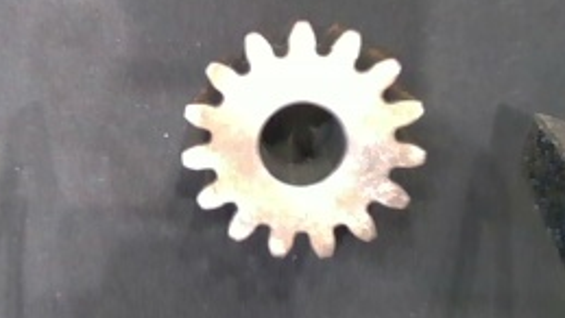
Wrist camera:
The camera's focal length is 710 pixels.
Point (391,20) sits 14.3 cm from the camera.
Point (265,253) and point (391,20) sit about 5.5 cm from each other.
The distance between the lens and point (465,114) is 14.8 cm.
From the viewpoint of this photo, point (265,253) is 15.5 cm away.
